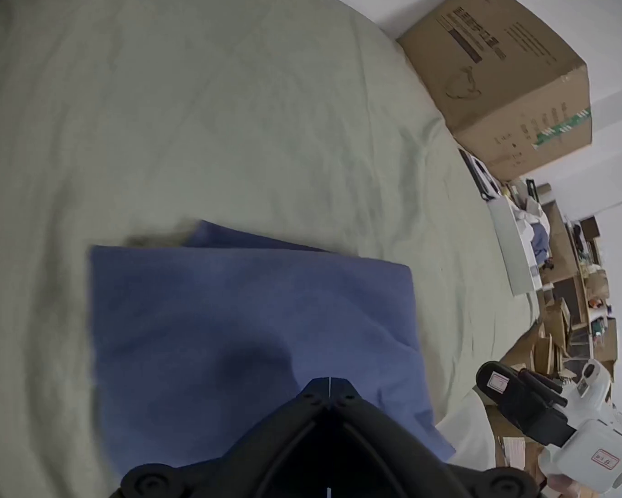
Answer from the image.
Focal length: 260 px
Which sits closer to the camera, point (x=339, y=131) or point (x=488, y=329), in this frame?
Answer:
point (x=339, y=131)
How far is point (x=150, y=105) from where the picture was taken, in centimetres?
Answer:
17.4
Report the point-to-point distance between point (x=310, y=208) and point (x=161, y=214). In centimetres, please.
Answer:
12.5
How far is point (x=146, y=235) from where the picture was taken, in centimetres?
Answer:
14.7
